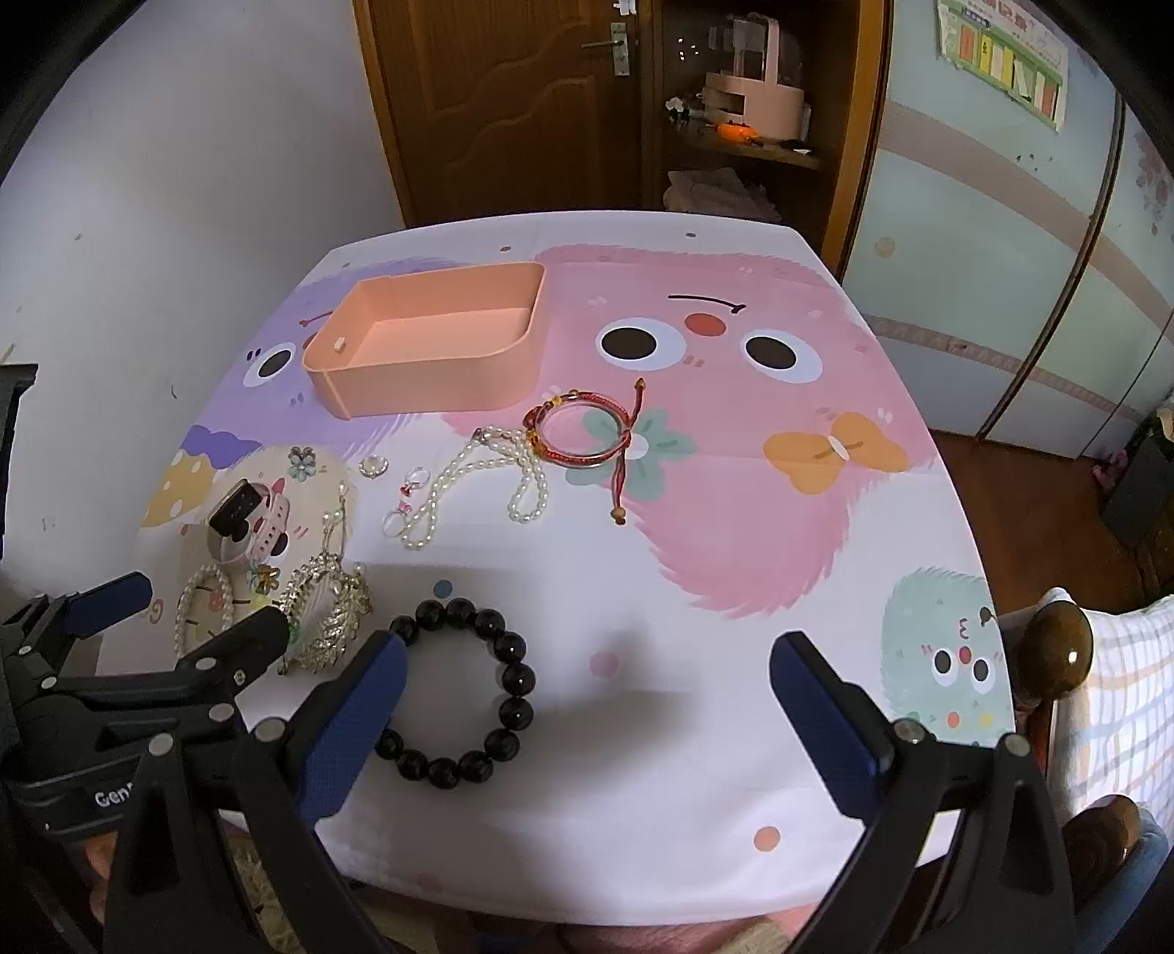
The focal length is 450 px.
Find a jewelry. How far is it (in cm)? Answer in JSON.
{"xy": [536, 415], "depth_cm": 27.6}
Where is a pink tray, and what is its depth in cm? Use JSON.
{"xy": [450, 339], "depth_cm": 34.0}
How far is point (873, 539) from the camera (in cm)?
22.6
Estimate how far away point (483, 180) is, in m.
1.20
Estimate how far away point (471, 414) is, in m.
0.29
